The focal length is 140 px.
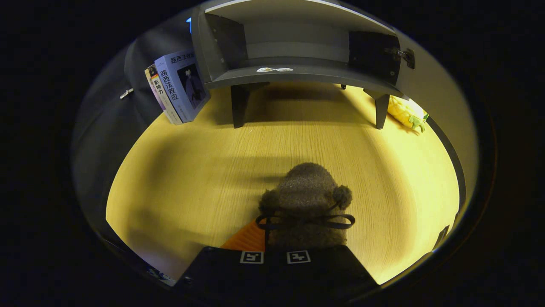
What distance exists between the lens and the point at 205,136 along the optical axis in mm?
266

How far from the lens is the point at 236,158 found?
0.721 feet

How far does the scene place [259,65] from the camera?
21.6 cm

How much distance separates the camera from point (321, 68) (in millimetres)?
186

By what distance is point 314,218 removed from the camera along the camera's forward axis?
0.101 meters

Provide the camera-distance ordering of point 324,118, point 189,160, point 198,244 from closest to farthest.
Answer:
point 198,244
point 189,160
point 324,118

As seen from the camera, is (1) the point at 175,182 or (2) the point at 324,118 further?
(2) the point at 324,118

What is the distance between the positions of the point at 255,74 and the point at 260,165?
15.2cm

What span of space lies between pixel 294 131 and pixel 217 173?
16.0 cm

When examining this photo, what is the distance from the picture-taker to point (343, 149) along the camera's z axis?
0.217 m

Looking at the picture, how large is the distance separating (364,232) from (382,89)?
24.7 centimetres

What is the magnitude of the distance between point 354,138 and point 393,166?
0.325 ft

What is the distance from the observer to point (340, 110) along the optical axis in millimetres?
298

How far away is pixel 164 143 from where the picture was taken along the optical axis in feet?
0.880

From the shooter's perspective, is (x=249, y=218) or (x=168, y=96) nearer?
(x=249, y=218)

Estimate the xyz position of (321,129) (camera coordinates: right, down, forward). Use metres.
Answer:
(0.086, -0.065, 0.253)

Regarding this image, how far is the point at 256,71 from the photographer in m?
0.170

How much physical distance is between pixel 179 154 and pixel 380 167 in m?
0.377

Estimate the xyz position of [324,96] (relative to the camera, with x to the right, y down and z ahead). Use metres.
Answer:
(0.140, -0.207, 0.349)

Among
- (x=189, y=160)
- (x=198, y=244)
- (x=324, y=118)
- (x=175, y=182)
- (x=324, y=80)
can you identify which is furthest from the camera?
(x=324, y=118)

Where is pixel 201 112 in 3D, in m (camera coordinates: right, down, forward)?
(-0.216, -0.153, 0.342)

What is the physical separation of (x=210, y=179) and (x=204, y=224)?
0.256 feet

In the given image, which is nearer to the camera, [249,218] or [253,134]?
[249,218]
